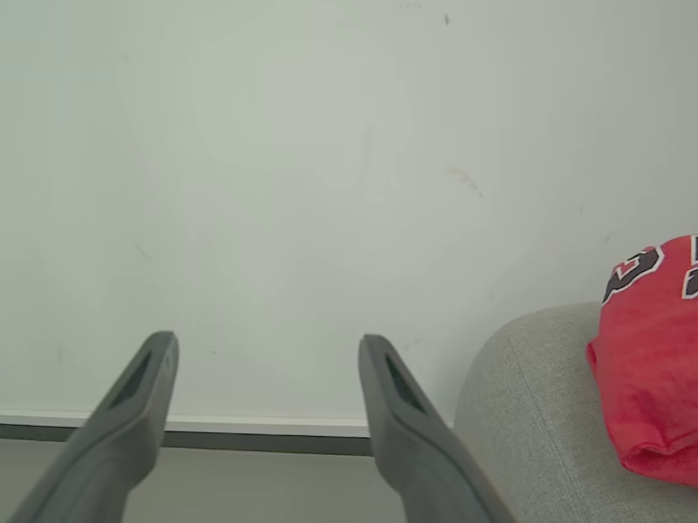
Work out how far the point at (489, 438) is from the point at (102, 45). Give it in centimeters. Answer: About 59 centimeters
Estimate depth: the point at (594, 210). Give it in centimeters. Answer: About 57 centimeters
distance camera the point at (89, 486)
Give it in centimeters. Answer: About 6 centimeters
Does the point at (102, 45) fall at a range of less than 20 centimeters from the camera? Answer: No
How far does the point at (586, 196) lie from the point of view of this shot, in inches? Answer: About 22 inches
